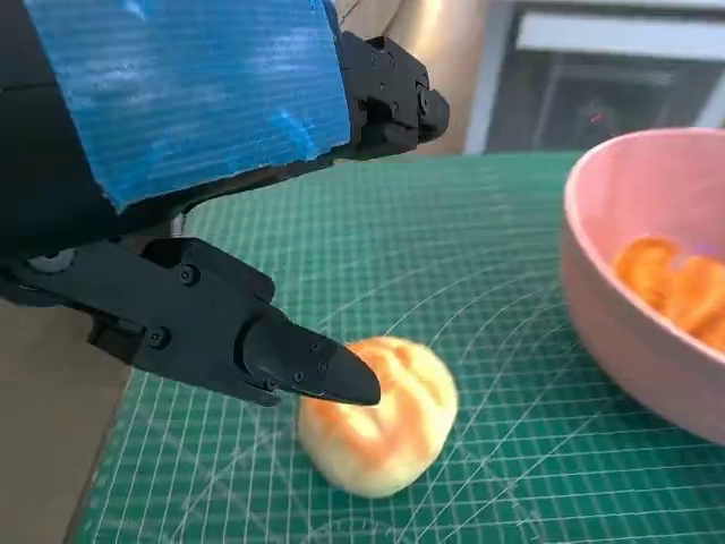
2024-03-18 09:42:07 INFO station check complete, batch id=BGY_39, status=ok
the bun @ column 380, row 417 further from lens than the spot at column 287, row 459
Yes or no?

no

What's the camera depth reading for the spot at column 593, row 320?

~8.2 inches

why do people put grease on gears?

grease cuts down friction and wear where the gear teeth rub together.

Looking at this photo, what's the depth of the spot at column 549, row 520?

~8.2 inches

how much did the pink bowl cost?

i can't tell what the bowl cost from a photo.

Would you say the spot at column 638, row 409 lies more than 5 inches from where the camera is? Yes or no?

yes

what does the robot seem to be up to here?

it looks like it's about to pick up the round bun, maybe to put it in the pink bowl.

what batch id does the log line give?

BGY_39

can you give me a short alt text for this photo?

a black gripper with blue tape reaches over a round bun on a green cutting mat, next to a pink bowl.

